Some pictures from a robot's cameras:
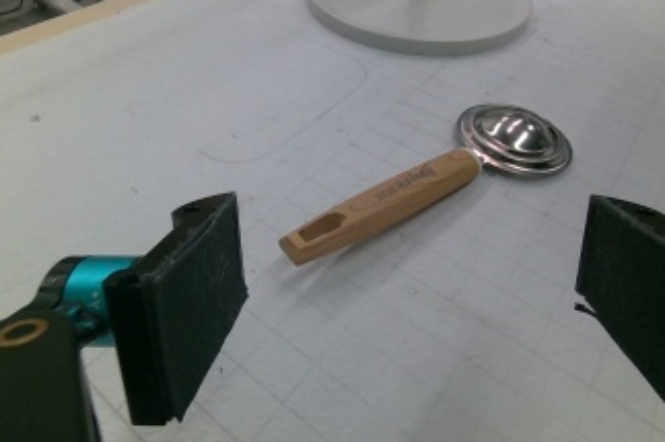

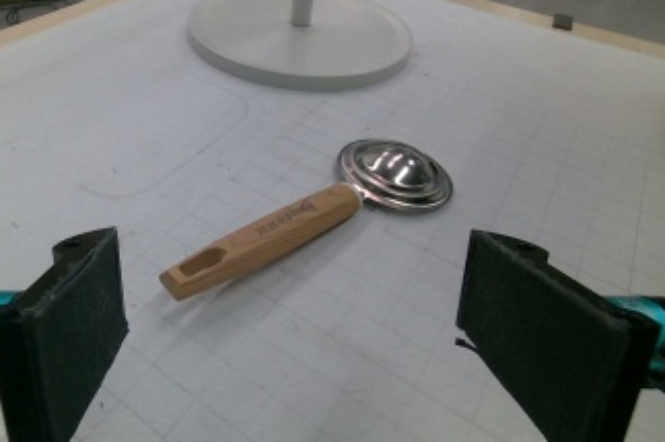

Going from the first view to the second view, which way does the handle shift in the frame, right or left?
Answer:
left
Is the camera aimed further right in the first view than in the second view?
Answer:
no
